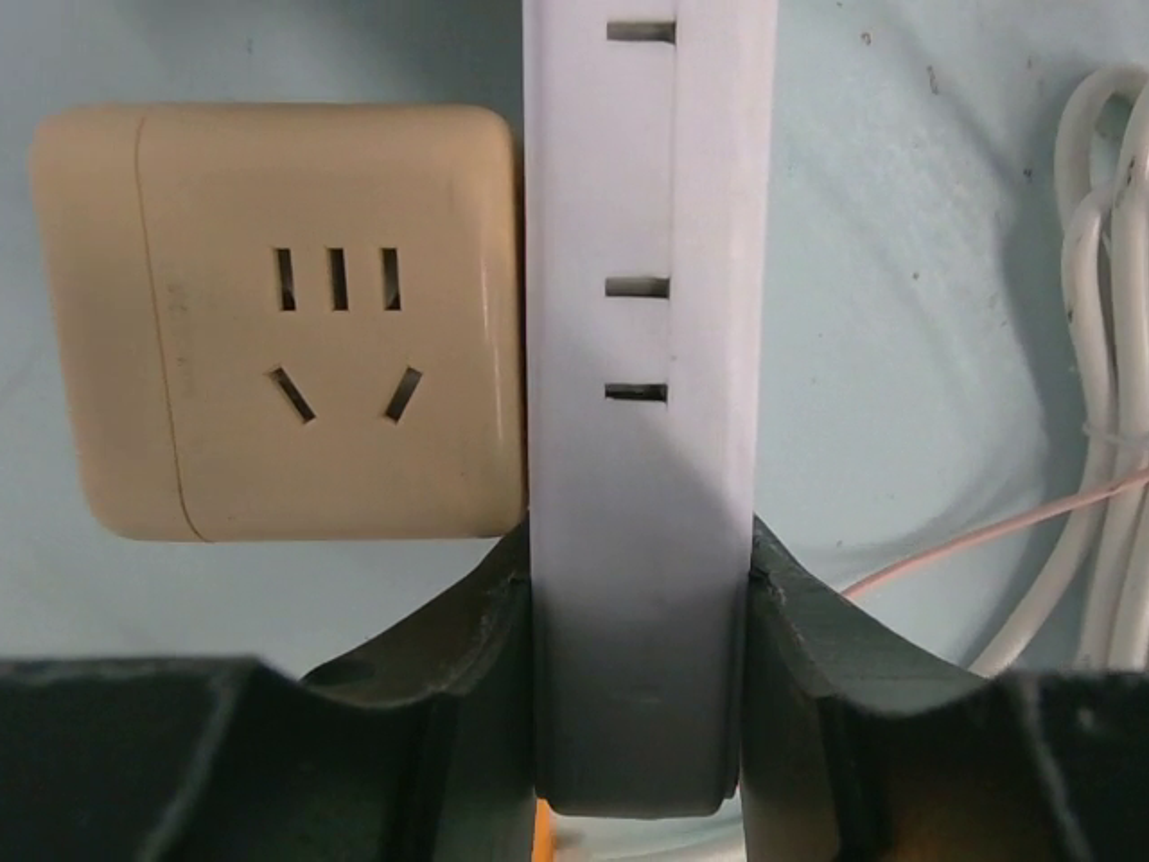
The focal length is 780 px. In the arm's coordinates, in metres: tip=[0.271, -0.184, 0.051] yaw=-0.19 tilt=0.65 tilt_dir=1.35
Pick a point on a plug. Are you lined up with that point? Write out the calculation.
Plug: pixel (282, 237)
Going straight down, the gripper lands at: (646, 530)
Offset right in the image ≈ -0.043 m
Offset up in the image ≈ 0.054 m
Image right, in the arm's axes = (cos(yaw), sin(yaw)) = (cos(-0.19), sin(-0.19)) = (0.982, -0.189)
Image up, in the arm's axes = (-sin(yaw), cos(yaw)) = (0.189, 0.982)
Move = offset right × image right + offset up × image up = -0.043 × (0.982, -0.189) + 0.054 × (0.189, 0.982) = (-0.032, 0.061) m
Goal = tip + move = (0.271, -0.184) + (-0.032, 0.061) = (0.239, -0.123) m
Length of the move = √((-0.032)² + 0.061²) = 0.069 m
Lined up (within 0.02 m)? 0.069 ≥ 0.02, so no
